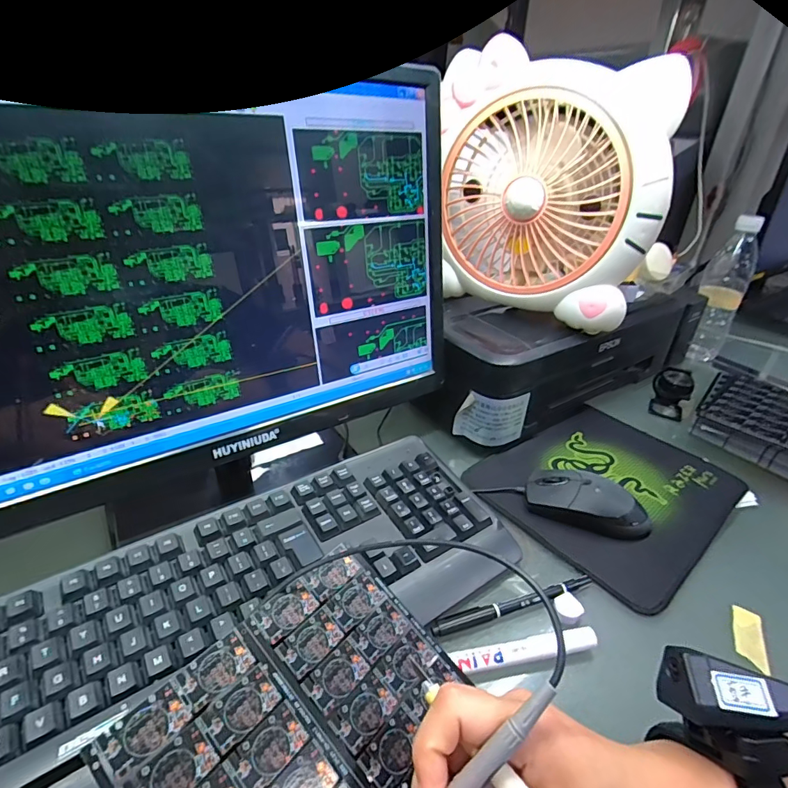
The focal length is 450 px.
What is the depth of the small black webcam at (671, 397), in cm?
62.5
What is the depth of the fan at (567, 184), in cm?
48.8
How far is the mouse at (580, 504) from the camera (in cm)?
43.4
